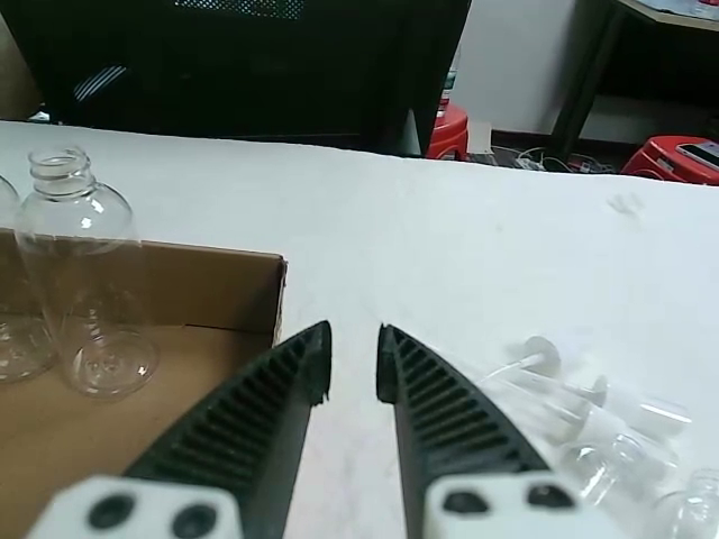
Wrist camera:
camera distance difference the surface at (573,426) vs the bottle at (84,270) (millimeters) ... 57
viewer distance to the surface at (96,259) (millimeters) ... 219
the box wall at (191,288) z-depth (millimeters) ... 289
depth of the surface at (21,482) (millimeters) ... 235
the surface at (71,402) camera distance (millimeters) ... 270
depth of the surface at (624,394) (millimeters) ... 297
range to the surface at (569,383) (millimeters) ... 300
